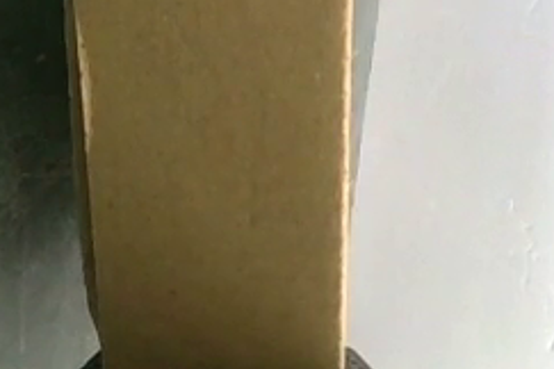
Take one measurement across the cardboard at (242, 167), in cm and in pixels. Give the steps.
Physical span ~ 3.2 cm
Edge pixels: (85, 167), (347, 167)
Span in the image = 347 - 85 = 262 px
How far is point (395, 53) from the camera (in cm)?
76.5
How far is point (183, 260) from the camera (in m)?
0.112
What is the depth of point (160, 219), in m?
0.110
